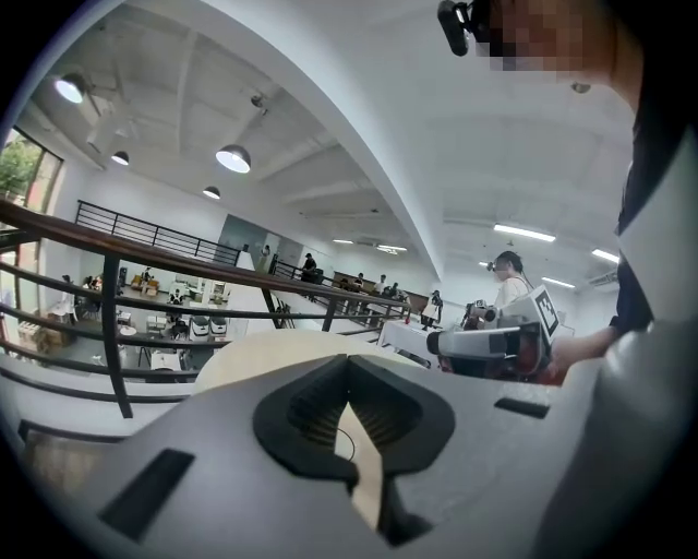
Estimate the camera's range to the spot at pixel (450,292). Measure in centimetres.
about 584 centimetres

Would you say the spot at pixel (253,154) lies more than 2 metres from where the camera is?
yes

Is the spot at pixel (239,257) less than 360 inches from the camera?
yes

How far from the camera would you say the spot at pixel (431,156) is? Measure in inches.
about 97 inches

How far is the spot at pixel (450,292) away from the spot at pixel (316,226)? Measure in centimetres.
about 665 centimetres

